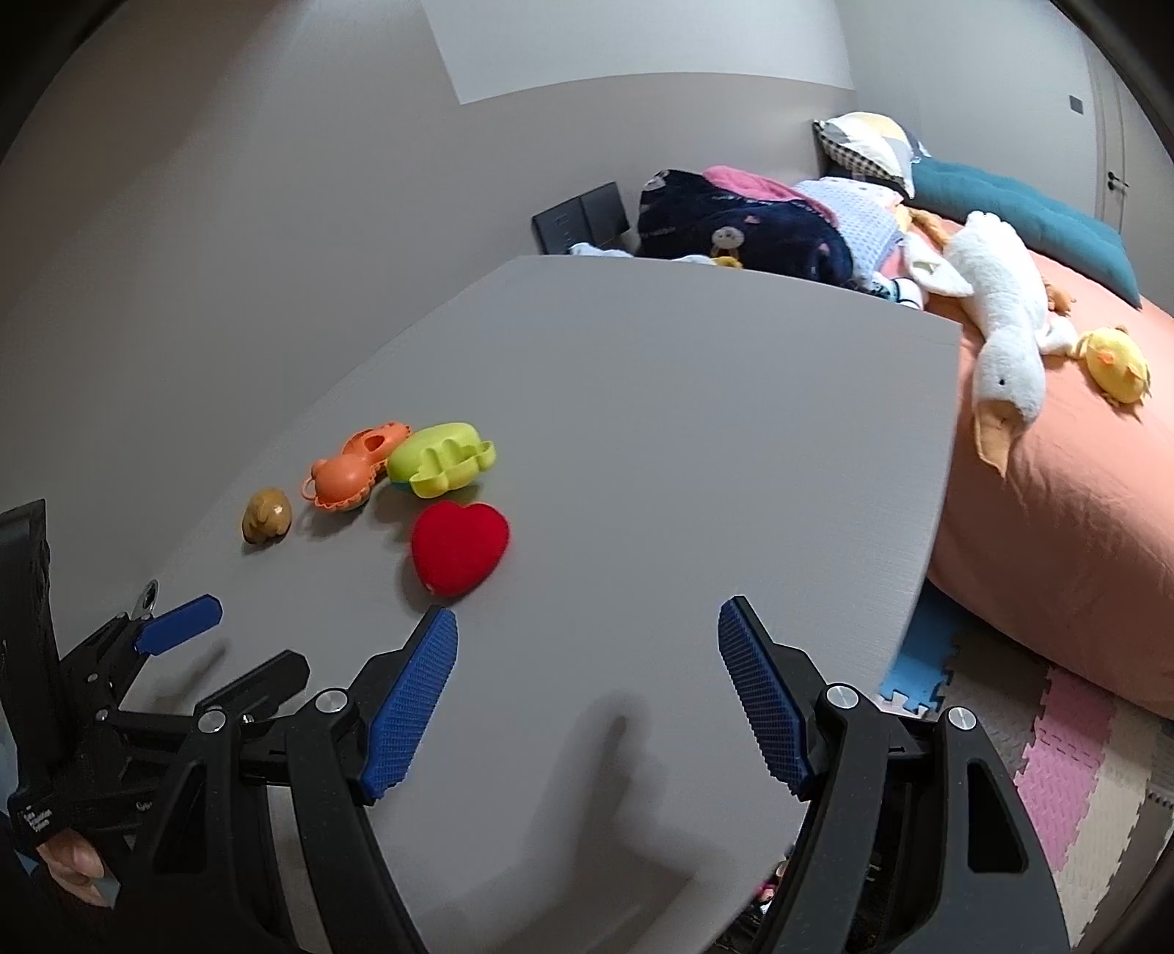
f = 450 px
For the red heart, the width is 45mm.
